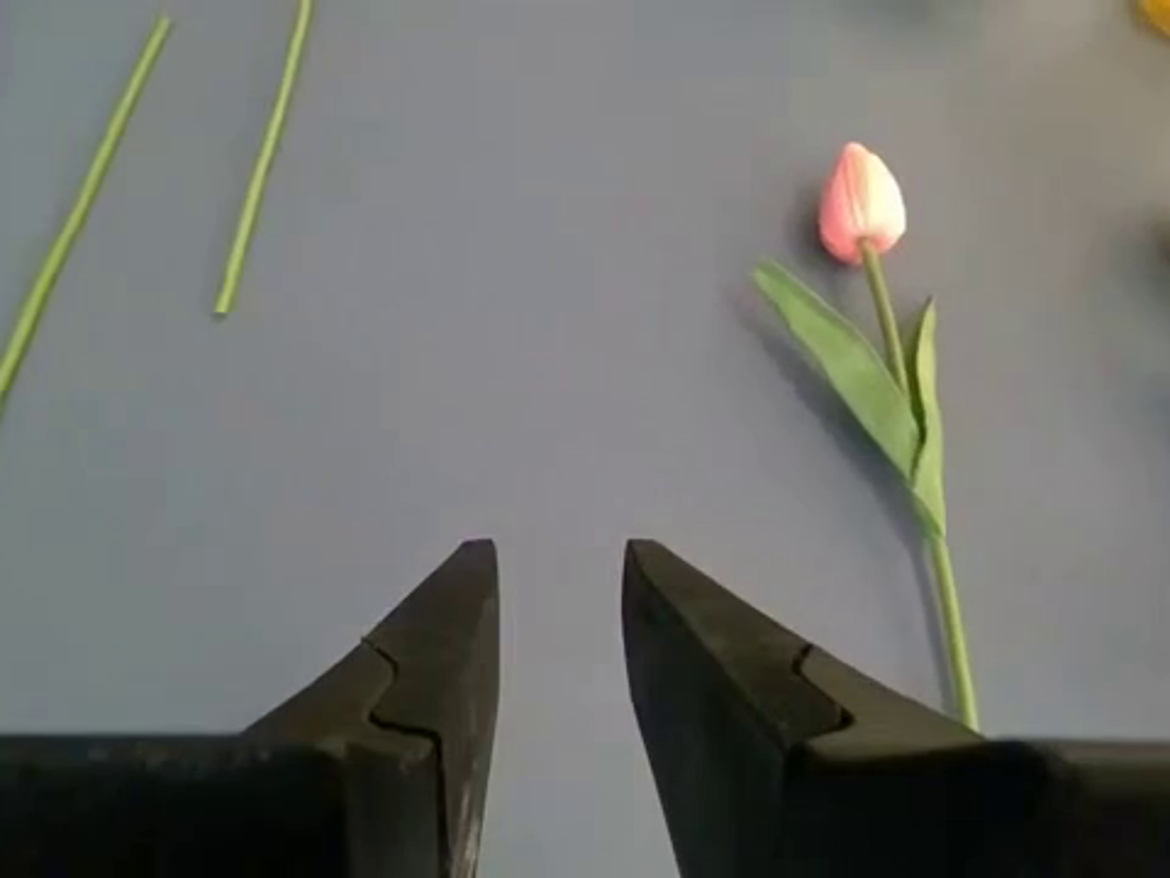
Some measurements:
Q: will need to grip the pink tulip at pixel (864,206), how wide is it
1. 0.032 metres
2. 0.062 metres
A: 1.
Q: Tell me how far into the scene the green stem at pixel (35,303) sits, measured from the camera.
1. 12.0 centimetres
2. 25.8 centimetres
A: 2.
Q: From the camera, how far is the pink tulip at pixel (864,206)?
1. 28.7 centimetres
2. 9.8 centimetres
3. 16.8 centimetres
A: 1.
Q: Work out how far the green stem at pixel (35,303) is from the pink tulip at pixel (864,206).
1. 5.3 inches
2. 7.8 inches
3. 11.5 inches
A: 3.
